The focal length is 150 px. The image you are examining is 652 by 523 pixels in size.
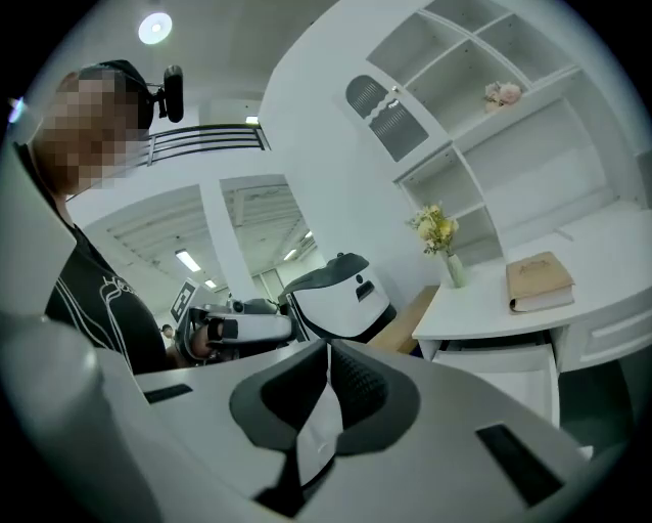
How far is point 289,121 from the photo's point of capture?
4.811 feet

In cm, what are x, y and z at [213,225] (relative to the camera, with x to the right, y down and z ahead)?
(-106.9, -34.0, 125.4)

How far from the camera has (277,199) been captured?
2.589 m

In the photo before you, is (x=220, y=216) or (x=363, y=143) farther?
(x=220, y=216)

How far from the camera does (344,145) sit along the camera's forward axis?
1.074m

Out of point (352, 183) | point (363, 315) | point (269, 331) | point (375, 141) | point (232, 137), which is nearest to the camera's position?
point (269, 331)

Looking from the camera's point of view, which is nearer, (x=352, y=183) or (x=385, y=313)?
(x=385, y=313)

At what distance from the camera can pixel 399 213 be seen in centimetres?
94.4

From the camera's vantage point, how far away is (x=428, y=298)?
2.424ft

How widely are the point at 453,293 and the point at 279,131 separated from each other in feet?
8.144

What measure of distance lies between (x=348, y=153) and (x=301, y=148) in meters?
0.698

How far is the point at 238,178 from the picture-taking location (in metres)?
1.496

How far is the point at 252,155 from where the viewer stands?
5.380ft

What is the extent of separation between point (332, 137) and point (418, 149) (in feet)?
3.074

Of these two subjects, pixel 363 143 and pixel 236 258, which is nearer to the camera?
pixel 363 143

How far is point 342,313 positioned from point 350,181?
100.1cm

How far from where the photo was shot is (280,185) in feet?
6.570

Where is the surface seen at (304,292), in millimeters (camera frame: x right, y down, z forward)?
(-123, 172, 846)

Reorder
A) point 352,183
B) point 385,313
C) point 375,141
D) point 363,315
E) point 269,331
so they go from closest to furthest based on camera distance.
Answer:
point 269,331
point 375,141
point 363,315
point 385,313
point 352,183

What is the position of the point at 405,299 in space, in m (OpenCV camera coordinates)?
(0.619, 0.296, 1.108)

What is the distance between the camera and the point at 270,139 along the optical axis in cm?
191.4

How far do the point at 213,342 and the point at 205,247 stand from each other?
354.0 centimetres

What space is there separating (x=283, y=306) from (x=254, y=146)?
2.361 m
